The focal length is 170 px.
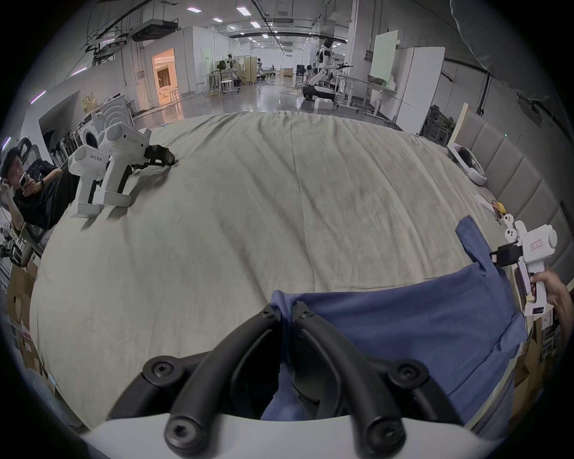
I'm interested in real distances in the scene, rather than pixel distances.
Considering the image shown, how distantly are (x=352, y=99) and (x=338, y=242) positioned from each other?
16.478ft

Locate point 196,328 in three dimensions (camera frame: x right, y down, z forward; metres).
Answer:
(-0.102, 0.111, 0.153)

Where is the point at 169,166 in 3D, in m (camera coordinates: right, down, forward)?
(-0.303, -0.164, 0.352)

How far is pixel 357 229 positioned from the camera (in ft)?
0.82

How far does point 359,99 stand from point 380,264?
538.0 cm

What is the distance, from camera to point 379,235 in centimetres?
24.5

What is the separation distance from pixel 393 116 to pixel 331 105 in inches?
51.74

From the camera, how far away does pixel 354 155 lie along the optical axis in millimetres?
408

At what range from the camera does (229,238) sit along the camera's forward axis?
22.8cm

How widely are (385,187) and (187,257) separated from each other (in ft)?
1.30

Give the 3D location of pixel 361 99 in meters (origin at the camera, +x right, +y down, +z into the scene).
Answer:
(2.085, -3.677, 3.519)

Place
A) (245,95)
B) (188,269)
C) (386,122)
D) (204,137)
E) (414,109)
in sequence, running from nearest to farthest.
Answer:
(188,269), (204,137), (414,109), (386,122), (245,95)

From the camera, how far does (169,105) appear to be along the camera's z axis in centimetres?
357.9

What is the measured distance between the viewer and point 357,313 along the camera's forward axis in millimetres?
154

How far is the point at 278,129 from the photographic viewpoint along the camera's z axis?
0.49 m

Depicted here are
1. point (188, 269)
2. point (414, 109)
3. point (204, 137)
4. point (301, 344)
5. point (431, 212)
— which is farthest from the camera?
point (414, 109)

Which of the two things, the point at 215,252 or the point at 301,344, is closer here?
the point at 301,344

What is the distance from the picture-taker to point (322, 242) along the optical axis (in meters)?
0.23

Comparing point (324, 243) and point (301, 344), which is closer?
point (301, 344)

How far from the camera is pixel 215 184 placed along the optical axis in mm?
301

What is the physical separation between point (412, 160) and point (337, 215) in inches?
17.96

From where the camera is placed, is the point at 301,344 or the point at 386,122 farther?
the point at 386,122

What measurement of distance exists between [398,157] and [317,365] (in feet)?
1.98
